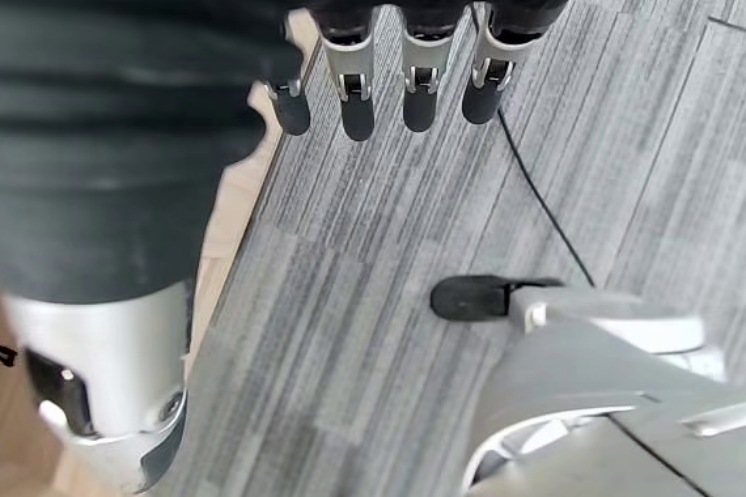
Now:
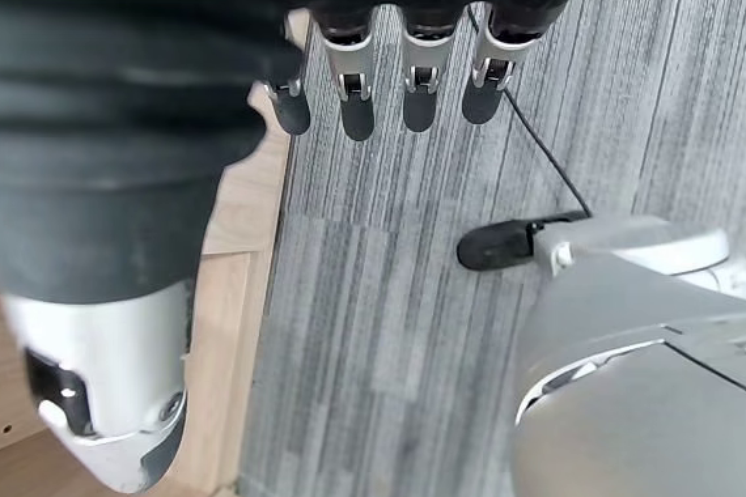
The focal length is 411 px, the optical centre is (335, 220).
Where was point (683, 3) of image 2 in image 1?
[681, 103]
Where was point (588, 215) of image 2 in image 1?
[564, 284]
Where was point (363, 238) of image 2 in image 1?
[335, 264]
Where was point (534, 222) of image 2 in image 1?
[512, 283]
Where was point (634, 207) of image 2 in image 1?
[606, 285]
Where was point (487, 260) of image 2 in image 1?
[459, 311]
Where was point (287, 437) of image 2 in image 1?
[209, 465]
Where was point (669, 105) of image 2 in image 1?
[653, 195]
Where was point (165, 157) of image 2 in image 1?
on the gripper
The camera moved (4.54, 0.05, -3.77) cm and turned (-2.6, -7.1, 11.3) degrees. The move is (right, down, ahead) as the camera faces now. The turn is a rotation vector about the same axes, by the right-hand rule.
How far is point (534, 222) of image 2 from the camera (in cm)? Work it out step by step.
Match in image 1: (512, 283)
Lens distortion: small
Corrected for the turn = (512, 283) rotated by (2.6, 7.1, -11.3) degrees = (583, 224)
Disparity in x = 583 - 534 = 49 px
Pixels from centre = 583 - 335 = 248 px
Depth = (focal length · move right - pixels from centre · move ahead) / disparity = (411 · 4.54 - 248 · (-3.77)) / 49 = (1865.94 - (-934.96)) / 49 = 2800.9 / 49 = 57.2 cm
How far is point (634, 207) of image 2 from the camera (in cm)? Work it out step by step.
Match in image 1: (606, 285)
Lens distortion: small
Corrected for the turn = (606, 285) rotated by (2.6, 7.1, -11.3) degrees = (691, 207)
Disparity in x = 691 - 634 = 57 px
Pixels from centre = 691 - 335 = 356 px
Depth = (focal length · move right - pixels from centre · move ahead) / disparity = (411 · 4.54 - 356 · (-3.77)) / 57 = (1865.94 - (-1342.12)) / 57 = 3208.06 / 57 = 56.3 cm
